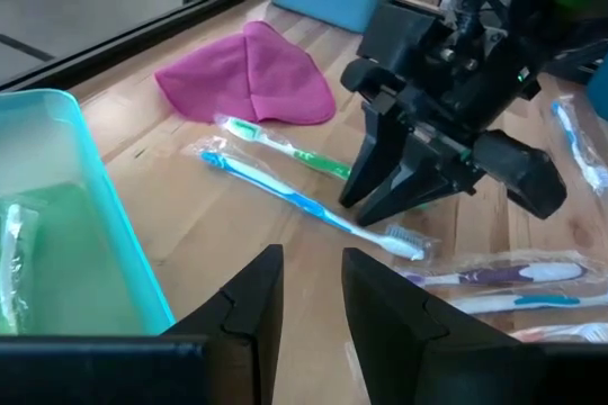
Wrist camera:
- Turn the picture a full 360 degrees. Is the toothbrush at pixel (x=396, y=242) now to the right or left of the green brush at pixel (x=239, y=127)?
- right
- Pushing a blind up over this picture from the bottom, which disappears first: the toothbrush at pixel (x=396, y=242) or the green brush at pixel (x=239, y=127)?
- the toothbrush
- If I drag the green brush at pixel (x=239, y=127) straight away from the toothbrush at pixel (x=396, y=242), which way does it move in the image, left or right?
- left
